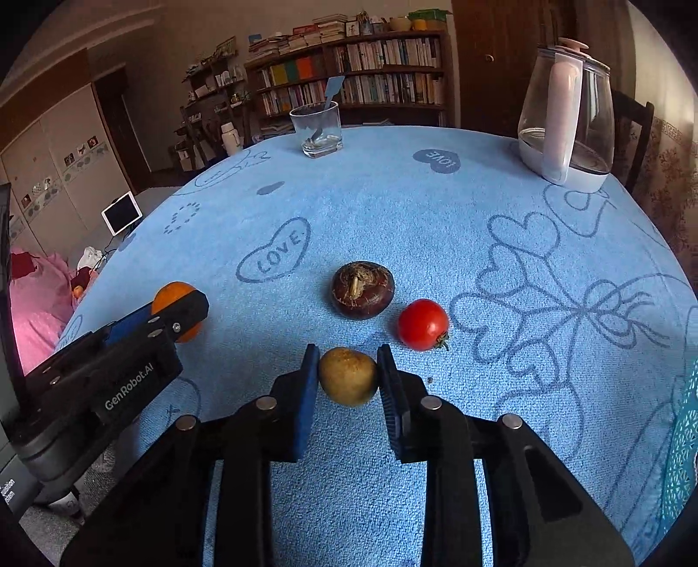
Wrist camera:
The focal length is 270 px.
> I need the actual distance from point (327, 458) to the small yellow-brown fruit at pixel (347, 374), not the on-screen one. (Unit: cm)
They're about 5.3 cm apart.
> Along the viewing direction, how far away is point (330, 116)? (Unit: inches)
Around 12.9 in.
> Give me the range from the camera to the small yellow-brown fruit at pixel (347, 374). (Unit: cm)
The camera is 10.5 cm from the small yellow-brown fruit at pixel (347, 374).
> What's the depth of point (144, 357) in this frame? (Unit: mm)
Looks like 71 mm.
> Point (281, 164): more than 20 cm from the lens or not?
yes
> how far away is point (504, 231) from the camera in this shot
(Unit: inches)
Approximately 7.7 in.
